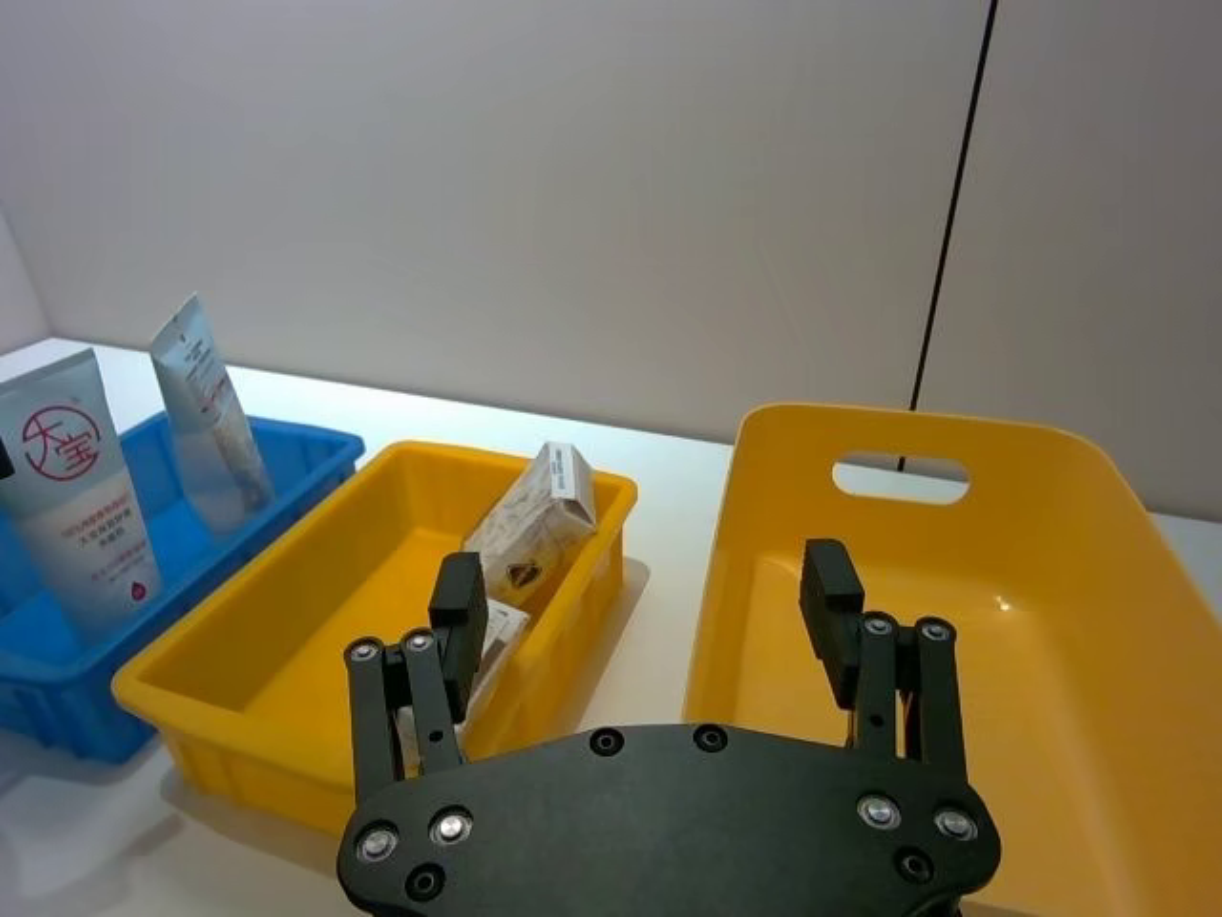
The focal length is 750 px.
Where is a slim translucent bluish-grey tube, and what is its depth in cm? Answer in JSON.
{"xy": [207, 409], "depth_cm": 44.4}
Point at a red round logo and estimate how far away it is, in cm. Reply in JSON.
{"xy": [62, 444], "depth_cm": 36.5}
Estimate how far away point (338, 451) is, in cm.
51.7
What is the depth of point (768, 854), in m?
0.099
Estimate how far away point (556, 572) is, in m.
0.448
